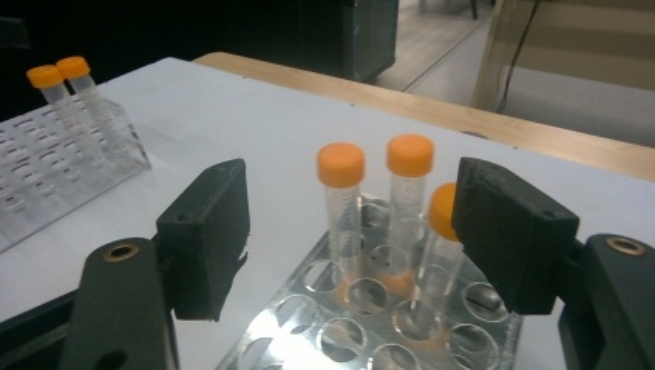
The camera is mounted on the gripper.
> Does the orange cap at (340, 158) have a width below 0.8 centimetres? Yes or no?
No.
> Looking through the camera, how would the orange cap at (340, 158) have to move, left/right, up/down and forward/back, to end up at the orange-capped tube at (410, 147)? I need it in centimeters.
3.1 centimetres right; 0.5 centimetres up; 0.6 centimetres forward.
